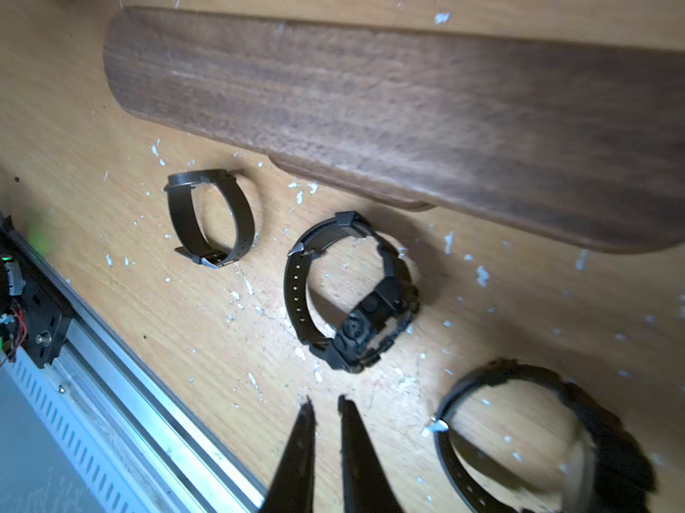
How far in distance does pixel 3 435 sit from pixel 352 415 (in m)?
0.466

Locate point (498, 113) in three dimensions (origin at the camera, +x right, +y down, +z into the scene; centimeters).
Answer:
(4.8, -4.2, 9.4)

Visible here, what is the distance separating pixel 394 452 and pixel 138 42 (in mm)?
254

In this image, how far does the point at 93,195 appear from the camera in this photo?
27.1cm

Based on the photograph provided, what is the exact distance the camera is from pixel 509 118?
0.306 ft

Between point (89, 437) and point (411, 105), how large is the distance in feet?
1.216

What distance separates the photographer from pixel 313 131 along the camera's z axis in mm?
114

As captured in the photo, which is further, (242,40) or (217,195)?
(217,195)

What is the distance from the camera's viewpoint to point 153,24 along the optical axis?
132mm

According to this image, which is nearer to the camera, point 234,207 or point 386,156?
point 386,156

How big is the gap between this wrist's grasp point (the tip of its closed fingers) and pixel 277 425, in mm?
131

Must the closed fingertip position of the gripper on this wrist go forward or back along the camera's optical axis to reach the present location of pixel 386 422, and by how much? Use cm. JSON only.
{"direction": "forward", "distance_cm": 8.5}

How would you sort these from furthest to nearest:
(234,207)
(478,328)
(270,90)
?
1. (234,207)
2. (478,328)
3. (270,90)

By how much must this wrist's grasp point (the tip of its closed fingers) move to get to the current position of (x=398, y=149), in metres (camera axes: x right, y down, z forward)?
(0.027, -0.086, 0.010)

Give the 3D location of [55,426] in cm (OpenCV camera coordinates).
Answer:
(-29.3, 16.1, 27.1)

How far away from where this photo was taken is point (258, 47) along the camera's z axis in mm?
116

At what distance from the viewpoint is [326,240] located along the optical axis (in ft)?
0.604

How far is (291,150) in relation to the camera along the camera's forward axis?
0.118 meters

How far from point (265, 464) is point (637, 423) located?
213 millimetres

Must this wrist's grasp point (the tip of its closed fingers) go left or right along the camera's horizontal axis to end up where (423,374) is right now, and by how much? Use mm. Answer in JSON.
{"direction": "right", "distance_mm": 54}

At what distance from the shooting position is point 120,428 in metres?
0.245

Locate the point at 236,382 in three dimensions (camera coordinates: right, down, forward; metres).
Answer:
(-0.081, 0.090, 0.214)

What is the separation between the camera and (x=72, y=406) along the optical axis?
0.263 metres

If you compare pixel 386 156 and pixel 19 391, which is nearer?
pixel 386 156

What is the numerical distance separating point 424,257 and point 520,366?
6.8 cm

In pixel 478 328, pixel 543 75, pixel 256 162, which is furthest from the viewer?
pixel 256 162

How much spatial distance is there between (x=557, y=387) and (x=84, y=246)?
389 millimetres
